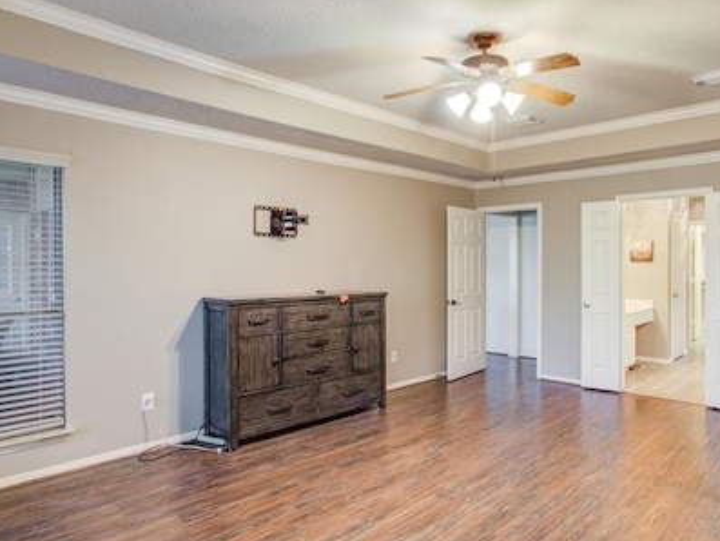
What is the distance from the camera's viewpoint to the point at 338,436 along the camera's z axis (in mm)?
4279

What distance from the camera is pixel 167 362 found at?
4.19m

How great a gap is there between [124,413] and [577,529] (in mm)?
3092

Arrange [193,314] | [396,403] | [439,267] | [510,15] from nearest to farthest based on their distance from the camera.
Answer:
[510,15] → [193,314] → [396,403] → [439,267]

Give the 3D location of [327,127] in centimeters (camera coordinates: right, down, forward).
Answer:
(-24, -116, 439)

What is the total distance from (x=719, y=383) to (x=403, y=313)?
10.4 ft

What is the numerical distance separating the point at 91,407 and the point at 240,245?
1.58 meters

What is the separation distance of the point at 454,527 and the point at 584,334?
3.50 m

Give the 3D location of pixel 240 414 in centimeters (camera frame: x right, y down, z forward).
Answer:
(-86, 107, 408)

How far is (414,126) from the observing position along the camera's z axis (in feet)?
16.5

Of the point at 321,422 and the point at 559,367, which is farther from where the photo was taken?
the point at 559,367

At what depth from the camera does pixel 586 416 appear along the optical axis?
4.56m

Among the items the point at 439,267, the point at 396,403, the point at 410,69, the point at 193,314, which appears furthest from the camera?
the point at 439,267

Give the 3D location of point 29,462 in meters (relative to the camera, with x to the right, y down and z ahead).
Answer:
(-2.04, 1.20, 3.62)

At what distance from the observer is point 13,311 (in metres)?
3.55

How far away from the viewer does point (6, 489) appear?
3497 mm

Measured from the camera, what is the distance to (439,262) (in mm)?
6249

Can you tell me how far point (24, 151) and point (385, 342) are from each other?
123 inches

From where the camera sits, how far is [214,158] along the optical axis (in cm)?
442

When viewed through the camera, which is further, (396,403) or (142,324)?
(396,403)

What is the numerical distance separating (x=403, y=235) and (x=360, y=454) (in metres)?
2.68

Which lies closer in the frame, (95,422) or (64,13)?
(64,13)

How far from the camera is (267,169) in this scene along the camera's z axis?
4739 mm
